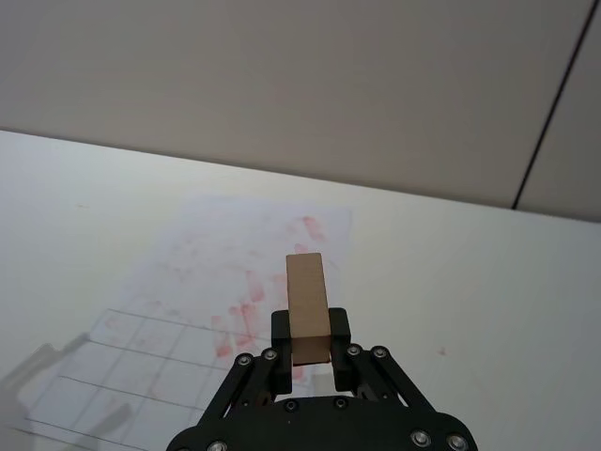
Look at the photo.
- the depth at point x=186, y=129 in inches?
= 21.2
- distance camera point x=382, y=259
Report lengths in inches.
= 15.5
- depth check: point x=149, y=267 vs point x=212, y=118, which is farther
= point x=212, y=118
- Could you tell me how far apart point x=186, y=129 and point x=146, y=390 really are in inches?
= 14.5
